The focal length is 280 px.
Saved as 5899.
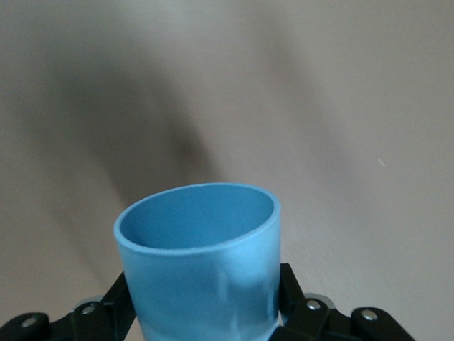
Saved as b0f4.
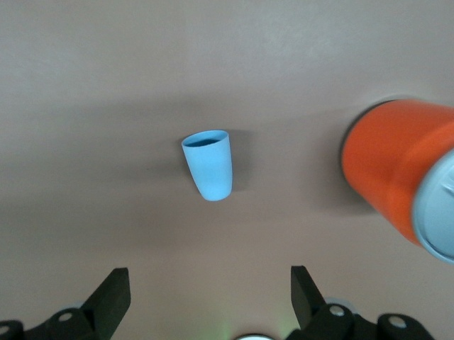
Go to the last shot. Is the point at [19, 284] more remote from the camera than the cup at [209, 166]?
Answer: Yes
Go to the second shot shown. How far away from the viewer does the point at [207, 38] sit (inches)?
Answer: 16 inches from the camera.
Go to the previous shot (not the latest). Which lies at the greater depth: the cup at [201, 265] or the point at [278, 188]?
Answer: The point at [278, 188] is deeper.
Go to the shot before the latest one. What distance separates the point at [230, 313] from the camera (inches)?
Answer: 5 inches from the camera.
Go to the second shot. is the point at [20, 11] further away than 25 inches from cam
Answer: No
